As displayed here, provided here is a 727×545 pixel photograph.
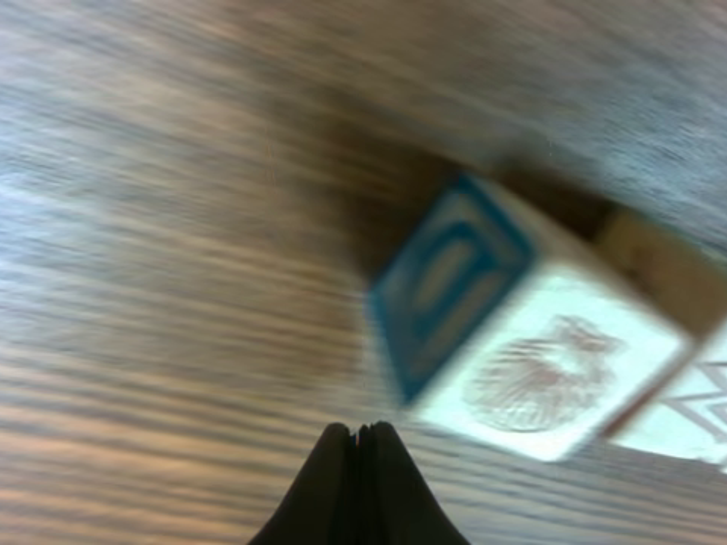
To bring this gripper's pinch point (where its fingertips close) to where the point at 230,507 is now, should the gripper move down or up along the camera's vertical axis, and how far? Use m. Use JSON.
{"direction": "down", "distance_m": 0.024}

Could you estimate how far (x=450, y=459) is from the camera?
12.2 cm

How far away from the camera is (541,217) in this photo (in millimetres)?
81

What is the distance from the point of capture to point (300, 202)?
0.260 ft

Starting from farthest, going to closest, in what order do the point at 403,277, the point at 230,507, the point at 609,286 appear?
the point at 230,507 → the point at 403,277 → the point at 609,286

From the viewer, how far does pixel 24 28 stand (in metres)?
0.061

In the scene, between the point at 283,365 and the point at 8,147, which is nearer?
the point at 8,147

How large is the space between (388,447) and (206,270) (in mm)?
42

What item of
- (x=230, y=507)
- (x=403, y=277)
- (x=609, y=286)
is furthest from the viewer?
(x=230, y=507)

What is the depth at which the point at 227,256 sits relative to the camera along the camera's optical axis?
3.24 inches

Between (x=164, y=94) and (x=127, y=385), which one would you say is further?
(x=127, y=385)

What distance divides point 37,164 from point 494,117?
0.223ft

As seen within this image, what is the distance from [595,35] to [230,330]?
7.7cm

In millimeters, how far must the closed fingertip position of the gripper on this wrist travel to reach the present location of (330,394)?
13

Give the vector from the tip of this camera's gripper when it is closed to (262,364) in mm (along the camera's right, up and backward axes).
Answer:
(-19, 16, -1)

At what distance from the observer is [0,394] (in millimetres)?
90

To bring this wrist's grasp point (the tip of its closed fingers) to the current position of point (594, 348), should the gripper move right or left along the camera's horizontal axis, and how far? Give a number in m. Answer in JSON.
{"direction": "right", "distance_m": 0.031}

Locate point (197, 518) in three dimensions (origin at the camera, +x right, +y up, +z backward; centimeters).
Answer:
(-4.1, -6.0, -12.0)

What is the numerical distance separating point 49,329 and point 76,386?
1.4 centimetres

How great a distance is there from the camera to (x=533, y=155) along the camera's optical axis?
81mm

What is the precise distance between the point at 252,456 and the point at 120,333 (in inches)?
1.67

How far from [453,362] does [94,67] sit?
0.200 feet

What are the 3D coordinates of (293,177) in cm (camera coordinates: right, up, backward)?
(-1.1, 1.5, -7.7)

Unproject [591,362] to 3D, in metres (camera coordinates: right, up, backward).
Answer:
(0.031, -0.012, -0.066)

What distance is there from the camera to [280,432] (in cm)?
10.8

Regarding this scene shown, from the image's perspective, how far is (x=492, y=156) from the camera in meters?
0.080
